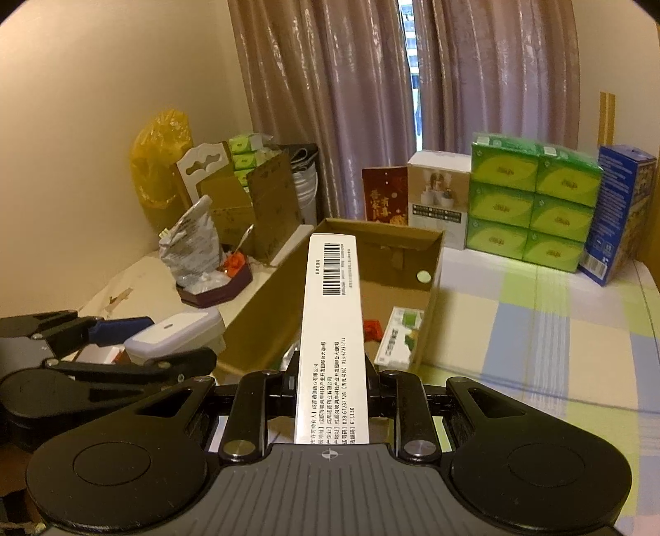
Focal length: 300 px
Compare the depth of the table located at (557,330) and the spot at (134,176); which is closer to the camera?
The nearer one is the table located at (557,330).
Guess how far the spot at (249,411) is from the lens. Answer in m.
Roughly 0.072 m from the viewpoint.
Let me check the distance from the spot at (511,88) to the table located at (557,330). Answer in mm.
1218 mm or so.
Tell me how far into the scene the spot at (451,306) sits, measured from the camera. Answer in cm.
50.6 cm or so.
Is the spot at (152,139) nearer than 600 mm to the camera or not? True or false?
False
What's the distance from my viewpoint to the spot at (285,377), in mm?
Its depth is about 101 mm.
